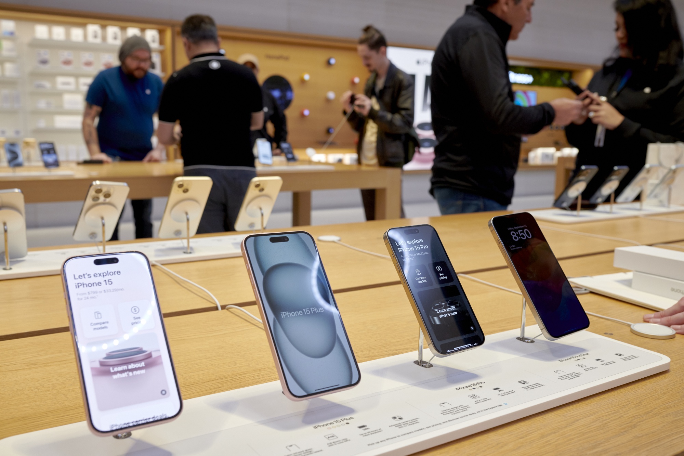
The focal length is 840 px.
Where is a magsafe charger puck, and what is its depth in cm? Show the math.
Pixel: (652, 330)
Edges: (629, 326), (675, 333)
Apparent size = √((675 - 629)² + (333 - 326)²) = 47 px
Real size ≈ 5.6 cm
Distance = focal length · real size / apparent size = 840 · 5.6 / 47 = 100.1 cm
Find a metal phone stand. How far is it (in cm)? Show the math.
Pixel: (185, 216)
Edges: (186, 199), (186, 252)
Apparent size = 252 - 199 = 53 px
Real size ≈ 8.6 cm
Distance = focal length · real size / apparent size = 840 · 8.6 / 53 = 136.3 cm
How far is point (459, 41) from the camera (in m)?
1.67
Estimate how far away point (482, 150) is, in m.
1.75
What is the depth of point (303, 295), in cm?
82.6
